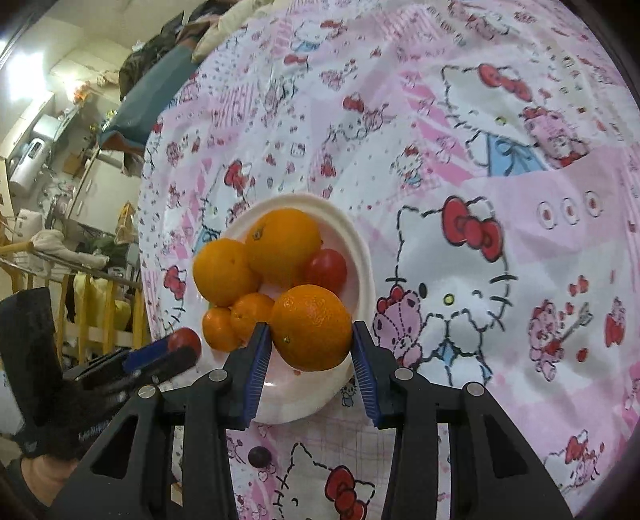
Suppose you list the objects from nearest to farthest relative to the camera. Is the orange near <310, 324> listed earlier than the dark round fruit near <259, 457>?
A) no B) yes
B)
If a portrait-mode effect kept the foreground crisp and blurred the background, which of the orange near <310, 324> or the dark round fruit near <259, 457> would end up blurrier?
A) the orange B) the dark round fruit
B)
